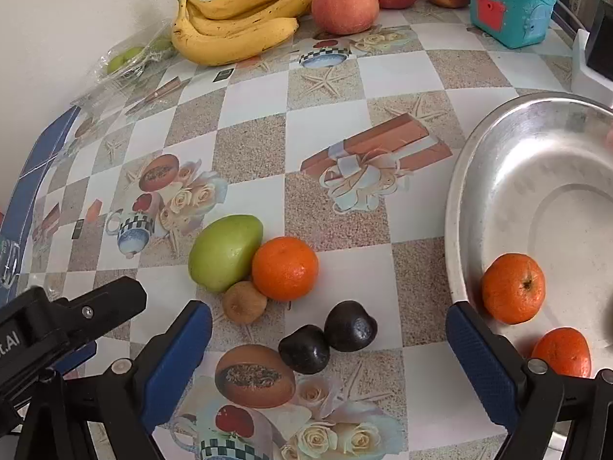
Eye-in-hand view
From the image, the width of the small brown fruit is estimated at 2.4 centimetres.
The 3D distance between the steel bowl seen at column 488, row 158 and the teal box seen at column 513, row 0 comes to 18.1 centimetres.
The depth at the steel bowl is 16.1 centimetres.
